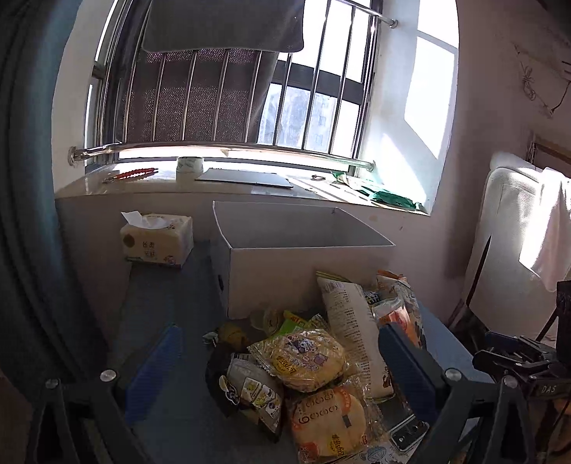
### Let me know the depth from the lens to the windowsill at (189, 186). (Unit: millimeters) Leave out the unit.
555

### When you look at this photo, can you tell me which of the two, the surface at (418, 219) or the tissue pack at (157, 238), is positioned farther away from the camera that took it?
surface at (418, 219)

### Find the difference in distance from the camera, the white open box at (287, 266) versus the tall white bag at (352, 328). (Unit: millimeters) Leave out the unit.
63

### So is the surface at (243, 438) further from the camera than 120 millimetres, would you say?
Yes.

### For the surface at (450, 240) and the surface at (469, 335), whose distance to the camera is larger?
surface at (469, 335)

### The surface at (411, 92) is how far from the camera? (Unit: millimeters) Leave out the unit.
787

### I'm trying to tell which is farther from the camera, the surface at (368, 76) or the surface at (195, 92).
surface at (368, 76)

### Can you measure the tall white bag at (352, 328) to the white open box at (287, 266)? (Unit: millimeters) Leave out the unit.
120

